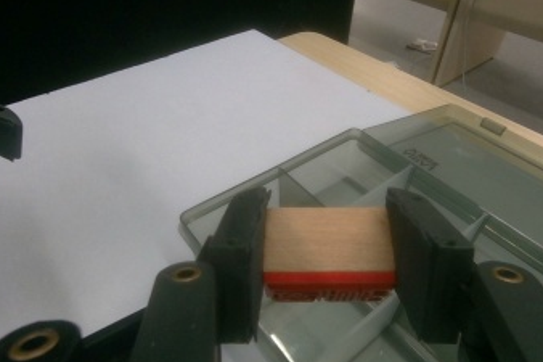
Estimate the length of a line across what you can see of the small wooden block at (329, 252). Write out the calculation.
Actual span: about 2.4 cm
Edges: (329, 208), (329, 300)
Span in pixels = 300 - 208 = 92 px
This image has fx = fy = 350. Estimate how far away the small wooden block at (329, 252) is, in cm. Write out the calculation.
Depth = focal length * actual span / span in pixels = 350 * 2.4 / 92 = 9.1 cm
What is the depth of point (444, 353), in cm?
16.8
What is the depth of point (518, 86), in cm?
170.6
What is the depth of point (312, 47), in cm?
47.0
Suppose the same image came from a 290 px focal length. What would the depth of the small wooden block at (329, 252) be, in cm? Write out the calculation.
Depth = focal length * actual span / span in pixels = 290 * 2.4 / 92 = 7.6 cm
